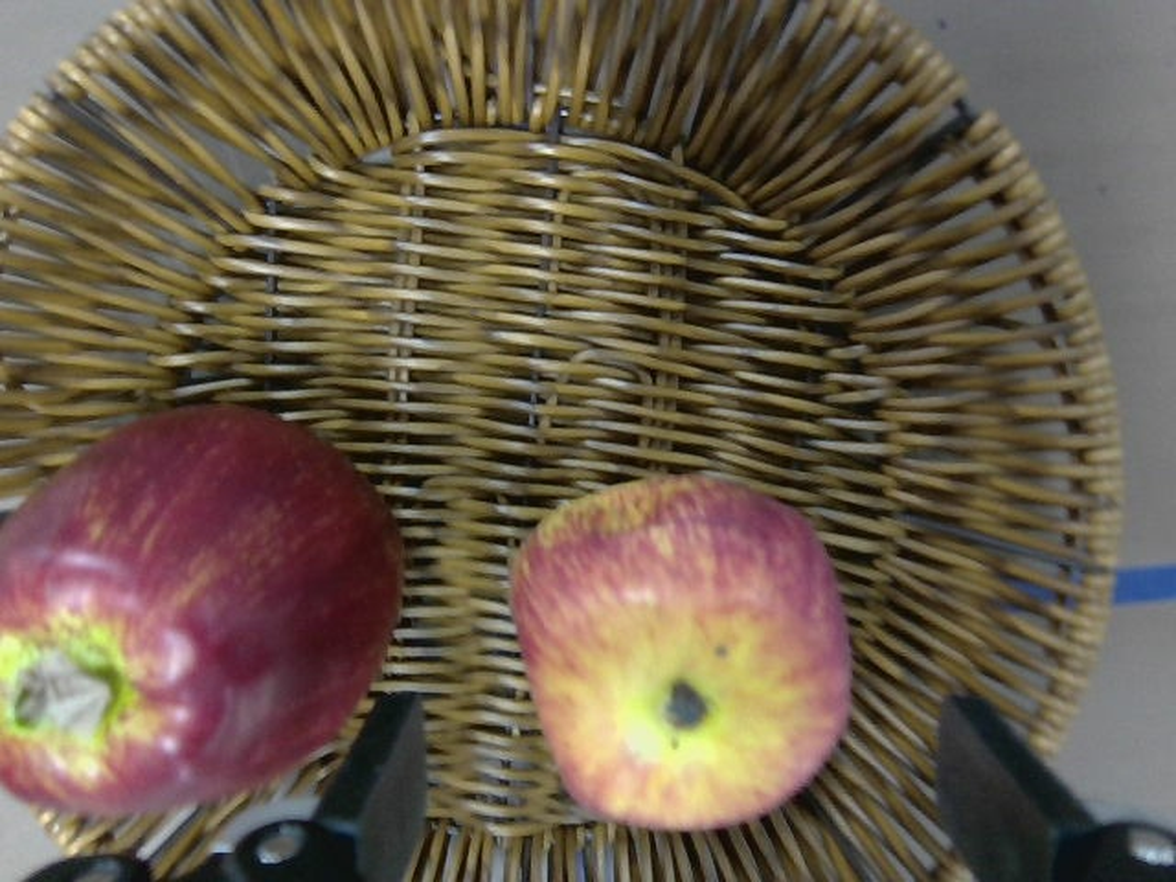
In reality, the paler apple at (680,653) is 0.058 metres wide.
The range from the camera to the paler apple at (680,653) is 0.144 metres.
